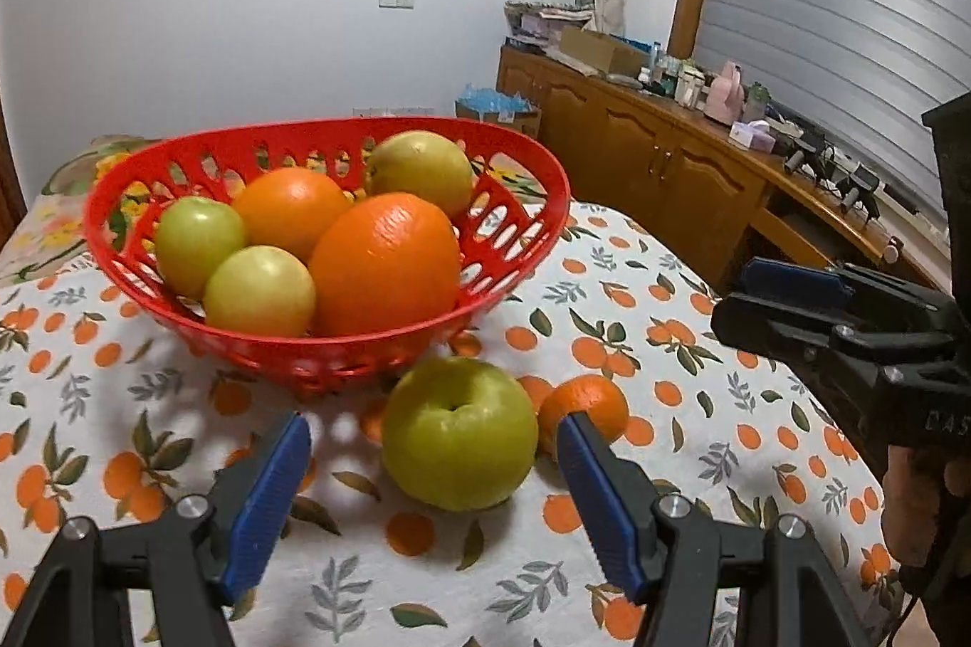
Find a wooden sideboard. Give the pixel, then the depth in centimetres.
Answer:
(654, 166), 132.1 centimeters
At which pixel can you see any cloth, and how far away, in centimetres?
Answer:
(369, 615), 13.8 centimeters
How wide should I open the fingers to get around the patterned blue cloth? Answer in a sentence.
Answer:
I can't spot any patterned blue cloth.
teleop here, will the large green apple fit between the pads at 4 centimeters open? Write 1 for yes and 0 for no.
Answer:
0
